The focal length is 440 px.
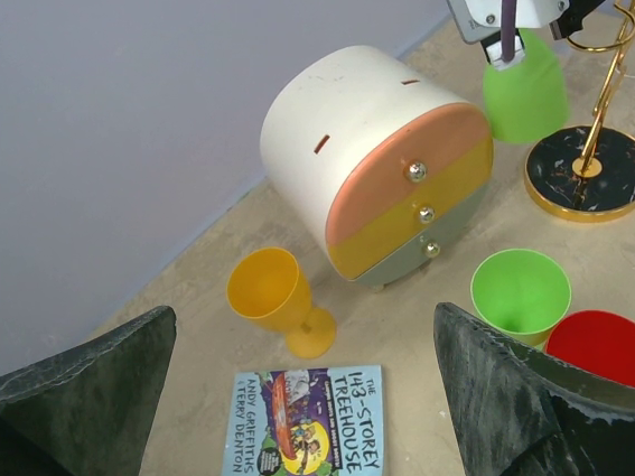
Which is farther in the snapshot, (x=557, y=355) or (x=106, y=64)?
(x=106, y=64)

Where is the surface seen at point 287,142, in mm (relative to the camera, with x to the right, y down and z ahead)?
(-33, -106, 487)

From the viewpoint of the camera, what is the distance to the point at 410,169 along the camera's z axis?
0.43 m

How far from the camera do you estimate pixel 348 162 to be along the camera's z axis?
0.42m

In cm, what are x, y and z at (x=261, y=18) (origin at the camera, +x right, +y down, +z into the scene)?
(-8.2, -32.4, 64.3)

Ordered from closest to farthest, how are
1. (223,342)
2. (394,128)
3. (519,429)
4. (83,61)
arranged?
(519,429)
(394,128)
(83,61)
(223,342)

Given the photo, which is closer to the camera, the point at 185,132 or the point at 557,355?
the point at 557,355

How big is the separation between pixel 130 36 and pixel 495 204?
0.54m

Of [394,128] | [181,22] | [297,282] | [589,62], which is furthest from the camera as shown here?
[589,62]

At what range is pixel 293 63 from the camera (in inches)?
28.33

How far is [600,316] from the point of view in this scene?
0.35m

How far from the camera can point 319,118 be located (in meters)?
0.46

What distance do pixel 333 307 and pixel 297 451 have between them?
193 mm

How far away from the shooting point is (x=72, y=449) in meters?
0.09

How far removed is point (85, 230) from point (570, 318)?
2.049 feet

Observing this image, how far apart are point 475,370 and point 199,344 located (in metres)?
0.60

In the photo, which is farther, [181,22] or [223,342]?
[223,342]

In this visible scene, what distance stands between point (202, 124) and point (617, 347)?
596 mm

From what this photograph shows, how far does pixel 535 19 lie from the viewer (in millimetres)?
261

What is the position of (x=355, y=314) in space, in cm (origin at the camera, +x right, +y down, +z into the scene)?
(5.3, 10.5, 60.0)

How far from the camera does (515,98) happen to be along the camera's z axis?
43.1 cm

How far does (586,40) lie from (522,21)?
0.60m

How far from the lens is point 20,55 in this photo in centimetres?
48.6
